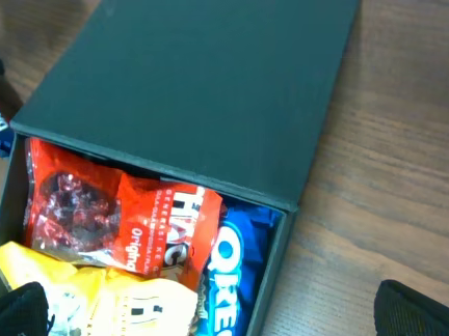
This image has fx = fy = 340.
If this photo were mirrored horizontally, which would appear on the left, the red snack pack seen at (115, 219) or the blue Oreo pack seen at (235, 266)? the blue Oreo pack
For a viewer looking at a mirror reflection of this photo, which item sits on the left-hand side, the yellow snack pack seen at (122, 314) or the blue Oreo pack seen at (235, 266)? the blue Oreo pack
